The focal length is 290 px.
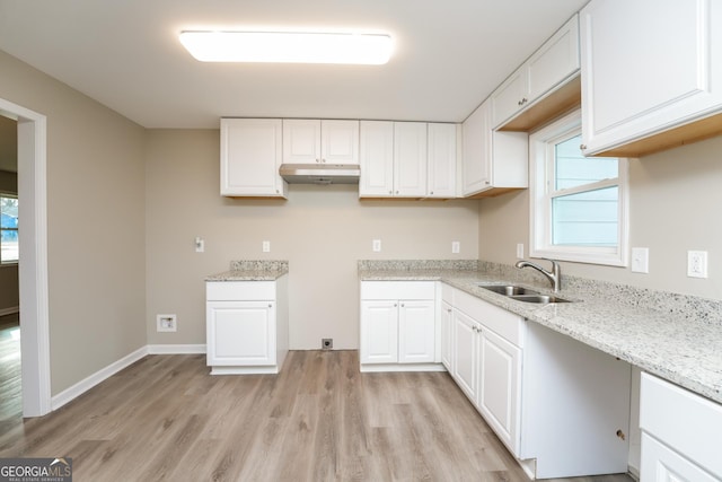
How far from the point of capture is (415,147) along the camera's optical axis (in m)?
2.77

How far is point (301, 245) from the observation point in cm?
306

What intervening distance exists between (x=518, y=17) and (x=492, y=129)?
2.85 feet

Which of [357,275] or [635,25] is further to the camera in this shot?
[357,275]

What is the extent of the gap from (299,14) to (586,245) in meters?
2.18

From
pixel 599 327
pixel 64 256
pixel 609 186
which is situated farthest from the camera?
pixel 64 256

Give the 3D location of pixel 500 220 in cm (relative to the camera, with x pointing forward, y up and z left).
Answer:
(271, 19, -131)

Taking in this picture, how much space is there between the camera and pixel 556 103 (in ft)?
5.82

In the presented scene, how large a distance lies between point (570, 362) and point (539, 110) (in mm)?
1529

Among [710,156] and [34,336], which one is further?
[34,336]

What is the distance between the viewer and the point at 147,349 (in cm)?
297

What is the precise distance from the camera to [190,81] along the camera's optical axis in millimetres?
2078

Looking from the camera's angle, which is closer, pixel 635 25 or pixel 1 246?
pixel 635 25

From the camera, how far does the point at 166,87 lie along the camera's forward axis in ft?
7.08

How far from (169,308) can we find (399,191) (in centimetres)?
266

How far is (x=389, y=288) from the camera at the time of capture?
8.36 feet

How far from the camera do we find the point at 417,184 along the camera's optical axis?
277cm

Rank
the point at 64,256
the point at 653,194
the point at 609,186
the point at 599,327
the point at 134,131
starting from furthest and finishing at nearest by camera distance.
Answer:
the point at 134,131, the point at 64,256, the point at 609,186, the point at 653,194, the point at 599,327

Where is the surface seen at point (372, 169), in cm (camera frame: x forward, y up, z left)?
(273, 67, -11)

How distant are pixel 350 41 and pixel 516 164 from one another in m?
1.55

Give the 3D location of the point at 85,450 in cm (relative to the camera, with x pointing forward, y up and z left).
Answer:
(163, -119, 157)

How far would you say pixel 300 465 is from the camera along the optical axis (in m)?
1.53

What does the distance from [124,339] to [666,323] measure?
3819 millimetres
